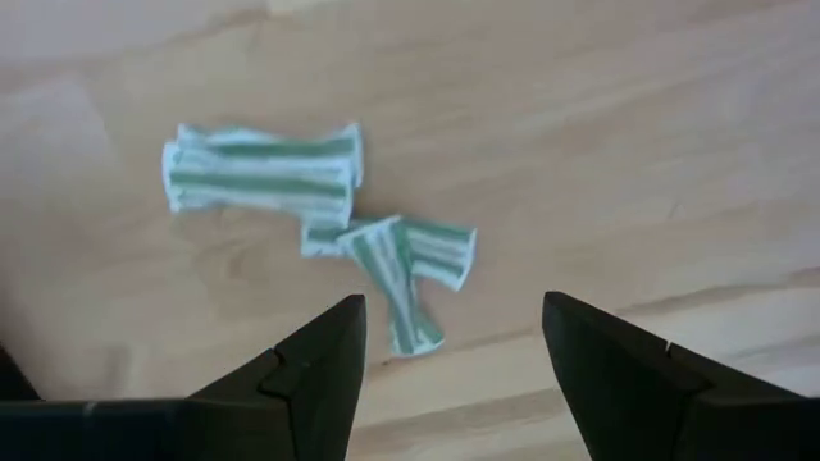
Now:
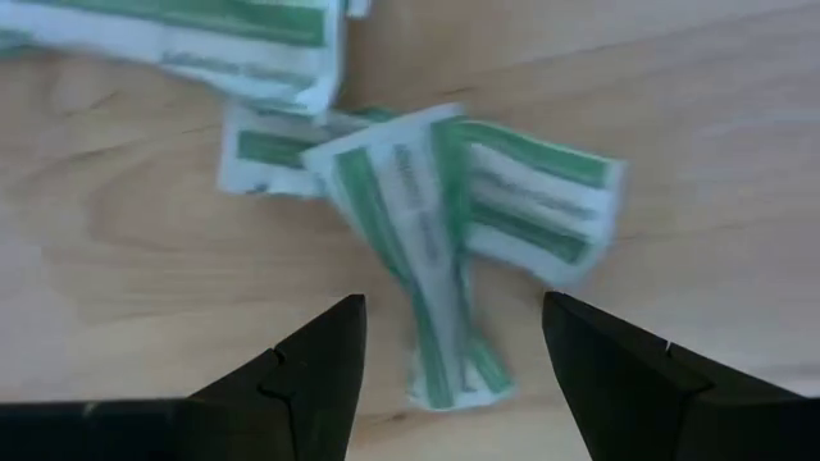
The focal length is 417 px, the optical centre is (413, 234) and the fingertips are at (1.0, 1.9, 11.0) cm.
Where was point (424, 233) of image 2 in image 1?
[392, 268]
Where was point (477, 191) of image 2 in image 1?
[412, 248]
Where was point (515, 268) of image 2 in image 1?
[435, 280]
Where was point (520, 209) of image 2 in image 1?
[433, 254]
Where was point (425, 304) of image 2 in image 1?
[394, 300]
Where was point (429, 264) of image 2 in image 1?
[395, 281]
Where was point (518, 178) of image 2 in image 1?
[429, 242]
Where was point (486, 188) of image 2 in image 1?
[417, 247]
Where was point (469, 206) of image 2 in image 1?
[409, 255]
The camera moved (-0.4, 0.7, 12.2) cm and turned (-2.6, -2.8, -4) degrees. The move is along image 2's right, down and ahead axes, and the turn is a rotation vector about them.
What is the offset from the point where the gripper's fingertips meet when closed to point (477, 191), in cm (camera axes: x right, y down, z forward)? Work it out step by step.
Match in image 1: (412, 248)
Lens distortion: small
Without the rotation = (412, 248) rotated by (2.6, 2.8, 4) degrees = (432, 230)
Parallax in x = 432 - 477 = -45 px
Pixels from centre = 432 - 413 = 19 px
Depth = (focal length × move right - pixels from centre × move ahead) / parallax = (417 × (-0.4) - 19 × 12.2) / (-45) = (-166.8 - 231.8) / (-45) = -398.6 / (-45) = 8.9 cm
Right of the camera = (x - centre x) × depth / focal length = (477 - 413) × 8.9 / 417 = 1.4 cm
Down from the camera = (y - centre y) × depth / focal length = (191 - 234) × 8.9 / 417 = -0.9 cm
From the fingertips = (right, down, depth) - fingertips = (1.4, -0.9, 8.9) - (1.0, 1.9, 11.0) = (0.4, -2.8, -2.1) cm
Between the fingers? no
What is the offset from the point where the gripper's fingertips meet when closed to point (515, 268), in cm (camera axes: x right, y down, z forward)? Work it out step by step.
Match in image 1: (435, 280)
Lens distortion: small
Without the rotation = (435, 280) rotated by (2.6, 2.8, 4) degrees = (453, 263)
Parallax in x = 453 - 515 = -62 px
Pixels from centre = 453 - 413 = 40 px
Depth = (focal length × move right - pixels from centre × move ahead) / parallax = (417 × (-0.4) - 40 × 12.2) / (-62) = (-166.8 - 488) / (-62) = -654.8 / (-62) = 10.6 cm
Right of the camera = (x - centre x) × depth / focal length = (515 - 413) × 10.6 / 417 = 2.6 cm
Down from the camera = (y - centre y) × depth / focal length = (268 - 234) × 10.6 / 417 = 0.9 cm
From the fingertips = (right, down, depth) - fingertips = (2.6, 0.9, 10.6) - (1.0, 1.9, 11.0) = (1.6, -1.0, -0.4) cm
Between the fingers? maybe
